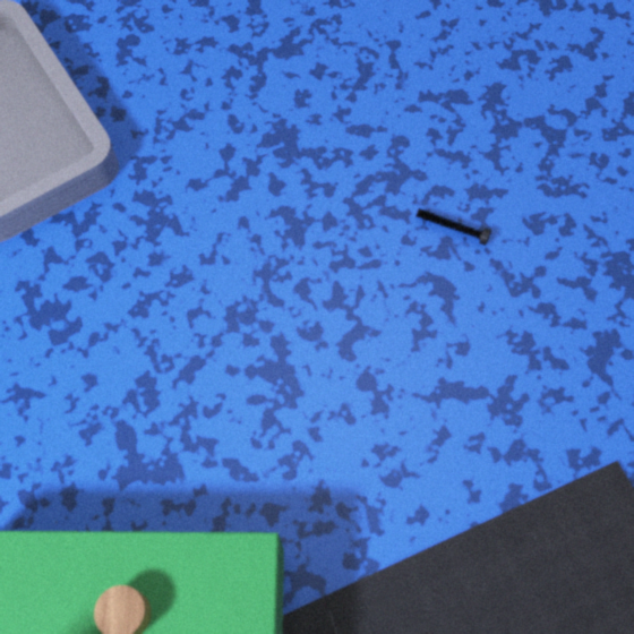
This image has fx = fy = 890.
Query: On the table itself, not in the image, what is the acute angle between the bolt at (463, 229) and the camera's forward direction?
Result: 64°.
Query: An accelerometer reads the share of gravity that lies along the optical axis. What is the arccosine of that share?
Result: 23°.
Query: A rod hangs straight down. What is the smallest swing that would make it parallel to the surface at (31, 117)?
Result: 90°.
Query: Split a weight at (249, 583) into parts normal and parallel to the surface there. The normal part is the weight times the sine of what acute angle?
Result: 90°.
